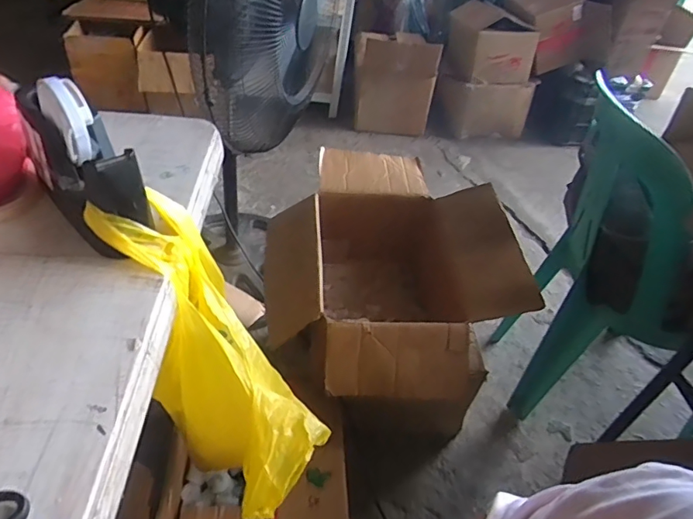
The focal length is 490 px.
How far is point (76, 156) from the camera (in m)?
0.44
